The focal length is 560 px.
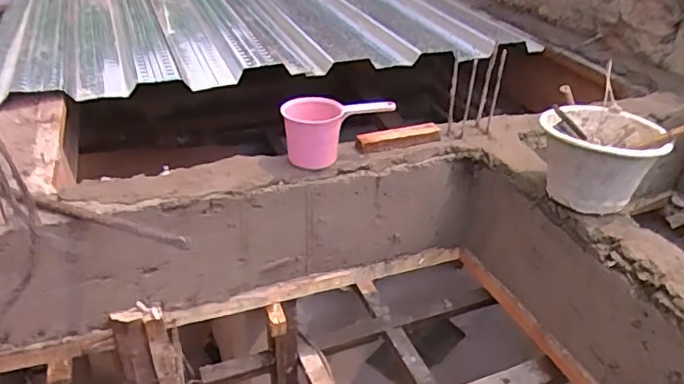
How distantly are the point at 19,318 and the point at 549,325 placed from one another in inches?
45.50

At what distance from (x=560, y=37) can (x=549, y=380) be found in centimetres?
158.8

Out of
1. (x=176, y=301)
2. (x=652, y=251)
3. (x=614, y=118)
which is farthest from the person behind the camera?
(x=176, y=301)

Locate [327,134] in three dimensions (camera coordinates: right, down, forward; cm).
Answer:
(-3.2, -13.1, 127.1)

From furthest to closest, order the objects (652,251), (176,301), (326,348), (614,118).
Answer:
(326,348) → (176,301) → (614,118) → (652,251)

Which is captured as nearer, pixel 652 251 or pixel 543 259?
pixel 652 251

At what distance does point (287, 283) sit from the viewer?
54.82 inches

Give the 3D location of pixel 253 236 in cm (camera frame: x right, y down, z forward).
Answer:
(-20.5, 10.4, 130.0)

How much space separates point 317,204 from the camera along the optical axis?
4.364ft

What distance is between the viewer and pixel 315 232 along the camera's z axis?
136.7 cm

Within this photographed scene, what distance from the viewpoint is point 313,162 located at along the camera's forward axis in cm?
131.2

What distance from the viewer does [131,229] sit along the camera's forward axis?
1.114m

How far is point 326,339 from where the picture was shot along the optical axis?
5.569 feet

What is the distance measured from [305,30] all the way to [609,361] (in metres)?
1.635

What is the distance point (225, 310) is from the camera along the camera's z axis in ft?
4.492

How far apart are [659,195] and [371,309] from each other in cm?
98.4

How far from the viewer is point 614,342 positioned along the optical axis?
1117mm

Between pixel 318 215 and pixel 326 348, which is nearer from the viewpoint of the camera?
pixel 318 215

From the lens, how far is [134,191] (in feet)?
4.003

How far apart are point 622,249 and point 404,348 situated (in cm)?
78.5

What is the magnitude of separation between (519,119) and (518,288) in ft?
1.519

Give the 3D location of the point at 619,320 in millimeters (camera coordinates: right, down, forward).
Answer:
(546, 253, 1093)

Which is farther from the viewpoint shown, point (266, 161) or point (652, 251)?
point (266, 161)
